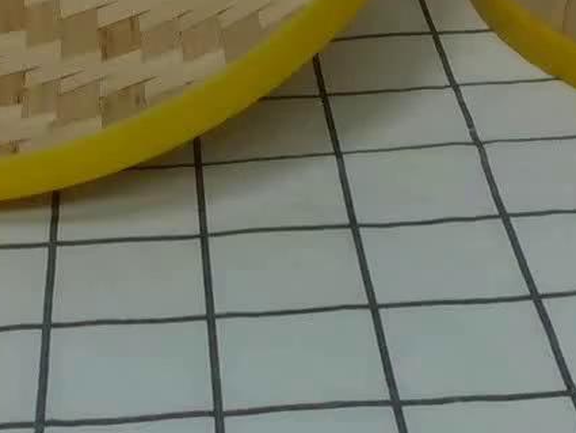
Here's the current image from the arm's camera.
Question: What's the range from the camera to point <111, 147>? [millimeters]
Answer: 372

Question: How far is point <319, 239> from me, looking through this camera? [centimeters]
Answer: 38.0

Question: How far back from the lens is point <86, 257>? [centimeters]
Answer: 37.3

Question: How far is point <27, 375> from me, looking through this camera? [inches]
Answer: 13.0

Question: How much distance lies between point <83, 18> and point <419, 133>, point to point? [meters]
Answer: 0.132

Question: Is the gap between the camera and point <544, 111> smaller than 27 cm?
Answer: No

